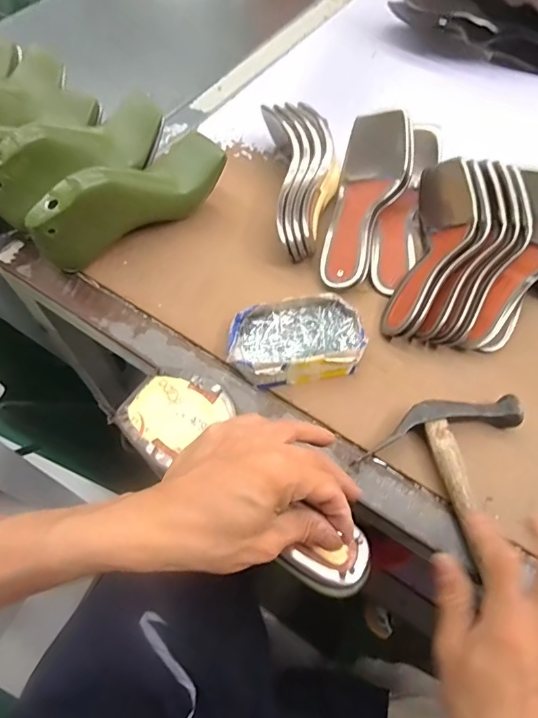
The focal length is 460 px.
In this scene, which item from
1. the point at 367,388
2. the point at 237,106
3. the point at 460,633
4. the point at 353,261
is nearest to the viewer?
the point at 460,633

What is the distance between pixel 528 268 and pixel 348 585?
368 millimetres

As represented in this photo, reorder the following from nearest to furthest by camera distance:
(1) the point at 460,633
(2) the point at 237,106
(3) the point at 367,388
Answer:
(1) the point at 460,633, (3) the point at 367,388, (2) the point at 237,106

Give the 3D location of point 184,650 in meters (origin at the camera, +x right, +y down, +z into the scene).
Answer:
(-0.097, 0.332, 0.521)

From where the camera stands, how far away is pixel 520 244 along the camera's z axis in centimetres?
46.9

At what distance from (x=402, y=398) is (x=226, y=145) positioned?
41.1 cm

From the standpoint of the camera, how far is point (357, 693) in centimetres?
55.6

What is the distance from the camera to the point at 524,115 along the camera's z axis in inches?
27.22

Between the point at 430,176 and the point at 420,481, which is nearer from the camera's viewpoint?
the point at 420,481

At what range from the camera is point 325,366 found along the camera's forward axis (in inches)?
16.93

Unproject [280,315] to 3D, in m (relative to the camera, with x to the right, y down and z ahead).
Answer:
(0.012, -0.045, 0.473)

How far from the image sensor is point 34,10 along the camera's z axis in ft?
2.608

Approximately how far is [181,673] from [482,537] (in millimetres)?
380

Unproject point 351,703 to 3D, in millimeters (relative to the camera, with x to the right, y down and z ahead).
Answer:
(97, 407, 540)

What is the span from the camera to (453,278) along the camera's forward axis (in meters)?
0.451

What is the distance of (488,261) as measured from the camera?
1.511ft

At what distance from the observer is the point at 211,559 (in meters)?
0.246

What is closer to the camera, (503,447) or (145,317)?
(503,447)

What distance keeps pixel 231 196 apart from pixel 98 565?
455 mm

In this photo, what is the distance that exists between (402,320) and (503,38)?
0.547m

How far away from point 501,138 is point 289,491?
662 mm

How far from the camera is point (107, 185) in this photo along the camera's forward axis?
445 millimetres

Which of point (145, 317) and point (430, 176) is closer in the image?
point (145, 317)
